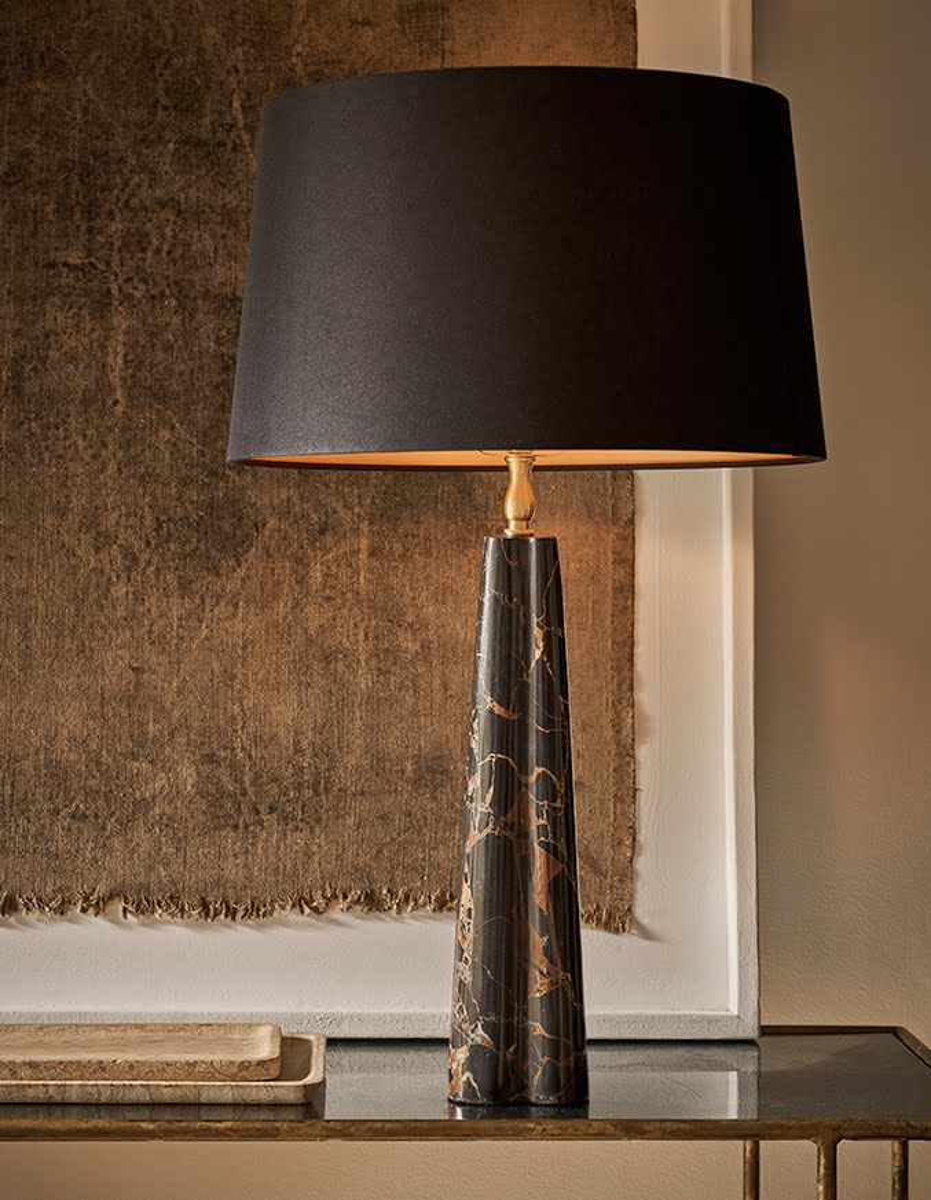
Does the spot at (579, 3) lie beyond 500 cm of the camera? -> nope
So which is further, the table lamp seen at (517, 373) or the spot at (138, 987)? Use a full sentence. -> From the camera's viewpoint, the farther of the table lamp seen at (517, 373) and the spot at (138, 987) is the spot at (138, 987).
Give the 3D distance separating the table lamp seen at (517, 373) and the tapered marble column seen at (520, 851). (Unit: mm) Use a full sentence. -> The straight-line distance between the table lamp seen at (517, 373) and the tapered marble column seen at (520, 851) is 364 mm.
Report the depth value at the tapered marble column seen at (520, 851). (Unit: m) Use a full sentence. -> The tapered marble column seen at (520, 851) sits 1.812 m from the camera.
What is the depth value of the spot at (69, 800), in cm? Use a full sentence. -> The depth of the spot at (69, 800) is 212.5 cm.
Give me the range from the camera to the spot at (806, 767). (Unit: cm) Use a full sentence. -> The spot at (806, 767) is at a depth of 221.9 cm.
